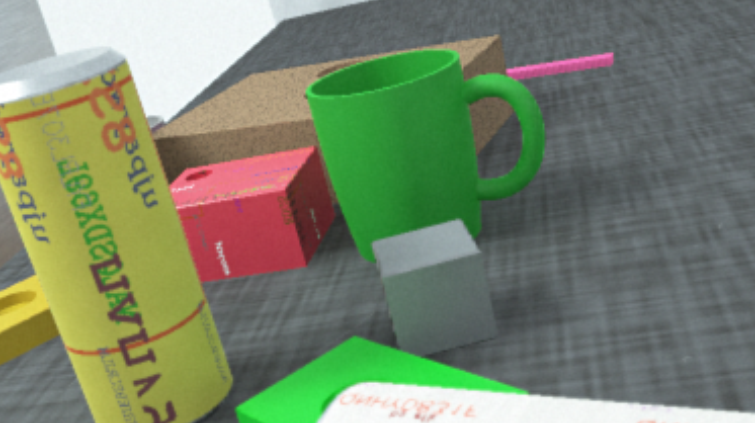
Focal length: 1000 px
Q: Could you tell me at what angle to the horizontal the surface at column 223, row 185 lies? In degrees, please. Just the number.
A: 0
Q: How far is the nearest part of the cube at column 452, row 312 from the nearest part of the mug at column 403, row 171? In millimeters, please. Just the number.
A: 51
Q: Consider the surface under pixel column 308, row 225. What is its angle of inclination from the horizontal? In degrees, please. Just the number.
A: 90
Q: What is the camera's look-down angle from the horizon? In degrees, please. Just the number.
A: 19
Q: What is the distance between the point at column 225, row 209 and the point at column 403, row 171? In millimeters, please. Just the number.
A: 95
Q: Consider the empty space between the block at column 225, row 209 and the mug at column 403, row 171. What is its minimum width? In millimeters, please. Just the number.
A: 20
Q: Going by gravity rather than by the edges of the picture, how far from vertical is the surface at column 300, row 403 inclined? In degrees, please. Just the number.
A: 90
